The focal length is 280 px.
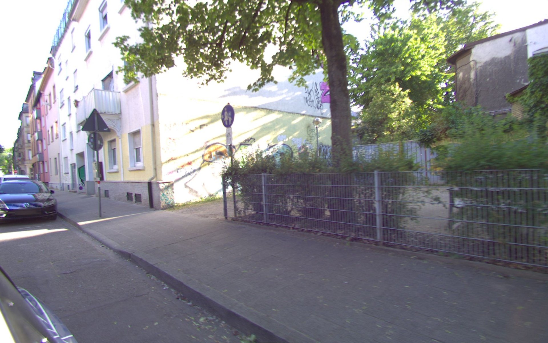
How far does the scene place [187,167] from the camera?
10.6m

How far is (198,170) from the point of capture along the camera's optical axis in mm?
10928

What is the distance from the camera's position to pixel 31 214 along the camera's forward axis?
30.5 ft

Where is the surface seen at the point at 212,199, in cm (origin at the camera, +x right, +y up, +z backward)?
(-222, -108, -1102)

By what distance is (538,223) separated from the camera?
3073 mm

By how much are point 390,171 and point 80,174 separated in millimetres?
23043

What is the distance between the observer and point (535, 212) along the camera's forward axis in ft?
10.6

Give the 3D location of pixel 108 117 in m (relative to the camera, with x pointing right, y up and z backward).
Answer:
(-7.21, 2.28, -12.73)

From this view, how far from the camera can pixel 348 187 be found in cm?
472

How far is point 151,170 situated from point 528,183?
34.1ft

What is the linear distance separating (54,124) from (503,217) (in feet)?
113

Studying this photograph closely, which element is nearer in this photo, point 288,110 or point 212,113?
point 212,113

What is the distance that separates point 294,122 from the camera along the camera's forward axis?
1475 cm

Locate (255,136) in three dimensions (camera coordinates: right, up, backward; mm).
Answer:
(-626, 1486, -12933)

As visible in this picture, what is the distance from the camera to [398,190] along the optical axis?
14.3 ft

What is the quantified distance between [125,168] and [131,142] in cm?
123

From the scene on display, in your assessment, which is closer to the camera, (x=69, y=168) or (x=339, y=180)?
(x=339, y=180)

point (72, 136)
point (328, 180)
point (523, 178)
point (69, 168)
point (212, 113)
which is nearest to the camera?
point (523, 178)

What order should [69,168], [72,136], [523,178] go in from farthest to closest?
[69,168]
[72,136]
[523,178]

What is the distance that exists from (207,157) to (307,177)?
6.30 m

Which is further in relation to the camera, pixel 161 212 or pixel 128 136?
pixel 128 136

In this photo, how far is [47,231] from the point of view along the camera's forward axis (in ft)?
26.1

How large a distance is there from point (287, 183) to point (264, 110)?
325 inches
